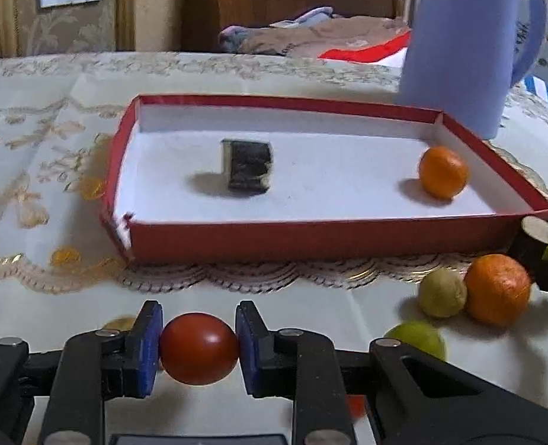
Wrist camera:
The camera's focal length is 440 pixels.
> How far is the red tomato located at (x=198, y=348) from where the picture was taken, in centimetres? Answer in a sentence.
It's 13.2 cm away.
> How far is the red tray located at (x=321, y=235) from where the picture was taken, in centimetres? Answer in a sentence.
It's 24.9 cm away.
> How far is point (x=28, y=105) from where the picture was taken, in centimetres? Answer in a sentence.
It's 42.1 cm away.
